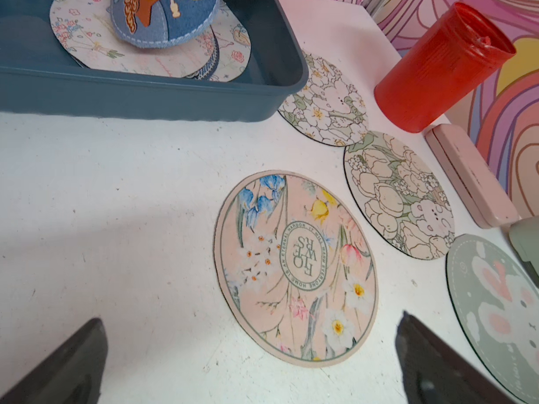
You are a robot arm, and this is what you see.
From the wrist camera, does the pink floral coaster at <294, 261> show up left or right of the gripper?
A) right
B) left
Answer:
A)
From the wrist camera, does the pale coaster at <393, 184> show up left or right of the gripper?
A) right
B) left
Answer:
A)
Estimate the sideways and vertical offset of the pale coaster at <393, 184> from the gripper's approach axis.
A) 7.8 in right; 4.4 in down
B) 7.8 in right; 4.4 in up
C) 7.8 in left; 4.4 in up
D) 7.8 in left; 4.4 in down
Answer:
A)
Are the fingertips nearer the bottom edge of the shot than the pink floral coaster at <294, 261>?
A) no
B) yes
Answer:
B)
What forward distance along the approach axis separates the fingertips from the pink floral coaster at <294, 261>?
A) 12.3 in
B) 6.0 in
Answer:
B)
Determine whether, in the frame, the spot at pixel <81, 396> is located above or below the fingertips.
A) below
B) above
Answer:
A)
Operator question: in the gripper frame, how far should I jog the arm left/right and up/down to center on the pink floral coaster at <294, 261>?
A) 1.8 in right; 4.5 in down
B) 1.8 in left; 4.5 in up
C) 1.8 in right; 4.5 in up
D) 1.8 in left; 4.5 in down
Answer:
A)
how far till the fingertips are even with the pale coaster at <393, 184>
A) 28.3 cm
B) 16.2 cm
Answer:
A)
